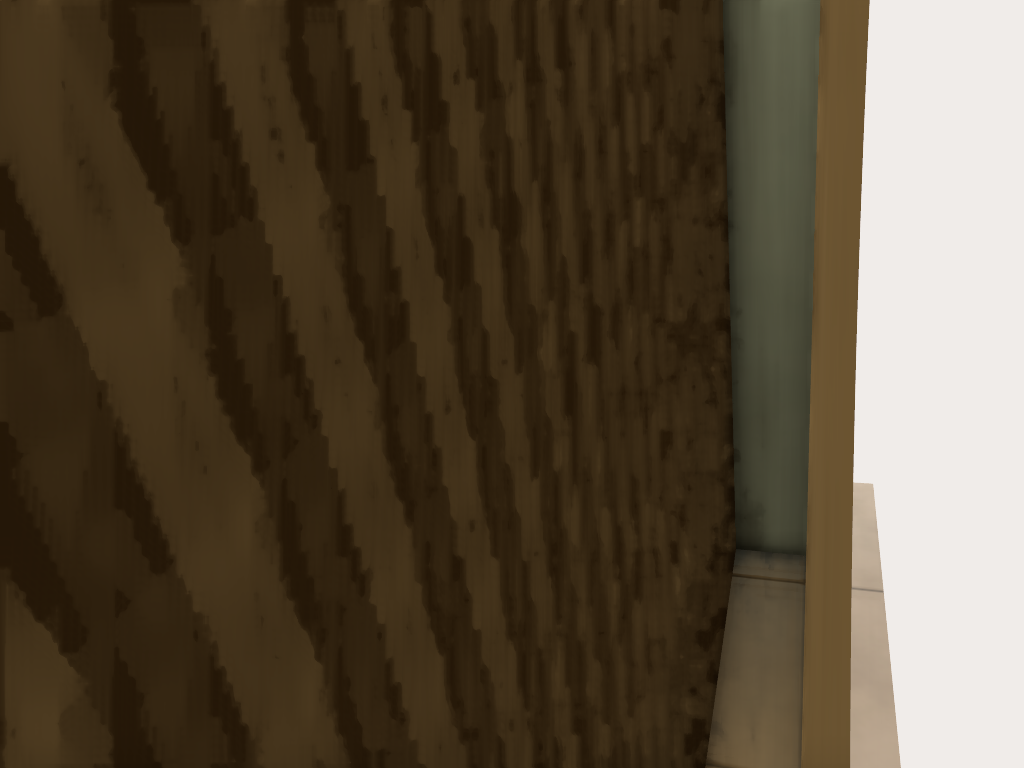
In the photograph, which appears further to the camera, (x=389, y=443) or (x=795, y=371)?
(x=795, y=371)

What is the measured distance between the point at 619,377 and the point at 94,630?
34.3cm

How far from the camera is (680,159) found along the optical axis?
2.016 feet

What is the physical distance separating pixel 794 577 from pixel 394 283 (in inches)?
41.75

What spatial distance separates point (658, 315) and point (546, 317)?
0.807 ft

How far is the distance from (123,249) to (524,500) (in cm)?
19.6

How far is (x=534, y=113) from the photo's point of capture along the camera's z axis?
294 millimetres

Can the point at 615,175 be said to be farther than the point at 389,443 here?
Yes

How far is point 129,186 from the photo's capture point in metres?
0.121

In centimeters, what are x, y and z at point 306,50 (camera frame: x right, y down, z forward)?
(-4.3, -6.9, 16.2)

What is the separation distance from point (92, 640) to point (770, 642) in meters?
1.031

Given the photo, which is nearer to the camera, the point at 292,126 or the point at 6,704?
the point at 6,704

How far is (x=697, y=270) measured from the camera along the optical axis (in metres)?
0.720

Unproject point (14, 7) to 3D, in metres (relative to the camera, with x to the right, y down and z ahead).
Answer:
(-0.066, -0.050, 0.103)

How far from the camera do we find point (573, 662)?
361 mm

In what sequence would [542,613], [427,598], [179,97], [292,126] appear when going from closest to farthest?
[179,97] < [292,126] < [427,598] < [542,613]

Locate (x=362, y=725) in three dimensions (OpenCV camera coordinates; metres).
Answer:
(-0.036, 0.082, 0.189)

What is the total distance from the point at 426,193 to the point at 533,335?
97mm

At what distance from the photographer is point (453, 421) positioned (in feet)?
0.765

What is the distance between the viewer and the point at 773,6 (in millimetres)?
845

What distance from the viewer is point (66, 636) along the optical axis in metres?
0.112

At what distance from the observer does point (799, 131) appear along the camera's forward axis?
894 millimetres

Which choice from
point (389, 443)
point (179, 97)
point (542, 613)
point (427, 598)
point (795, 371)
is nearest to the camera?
point (179, 97)
